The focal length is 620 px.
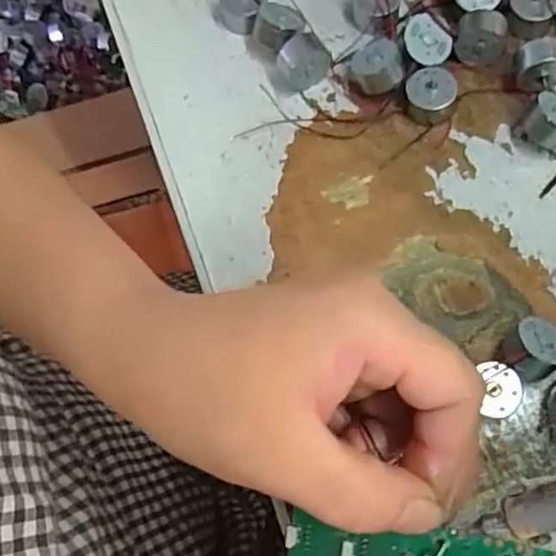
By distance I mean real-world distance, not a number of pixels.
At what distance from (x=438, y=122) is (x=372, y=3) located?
67 mm

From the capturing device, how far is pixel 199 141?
0.306 meters

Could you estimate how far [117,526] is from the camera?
12.83 inches

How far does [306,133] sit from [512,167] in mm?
98

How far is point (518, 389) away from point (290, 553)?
0.113 m

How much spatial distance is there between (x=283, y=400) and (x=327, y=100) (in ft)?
0.616

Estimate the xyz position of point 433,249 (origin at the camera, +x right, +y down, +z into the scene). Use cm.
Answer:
(7.2, -1.2, 28.3)

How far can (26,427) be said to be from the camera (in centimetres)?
24.7

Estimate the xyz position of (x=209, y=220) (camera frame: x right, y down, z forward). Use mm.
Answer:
(-30, -25, 295)

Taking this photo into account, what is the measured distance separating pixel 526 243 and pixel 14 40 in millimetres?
603

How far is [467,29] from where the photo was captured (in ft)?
0.975

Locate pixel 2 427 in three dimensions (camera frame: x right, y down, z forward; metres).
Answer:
(-0.100, 0.056, 0.233)

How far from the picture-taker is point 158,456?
0.410m

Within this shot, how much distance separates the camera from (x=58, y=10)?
0.703 meters

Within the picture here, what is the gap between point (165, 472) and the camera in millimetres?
403

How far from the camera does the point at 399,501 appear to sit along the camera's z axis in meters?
0.170

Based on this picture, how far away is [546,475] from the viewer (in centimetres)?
24.2
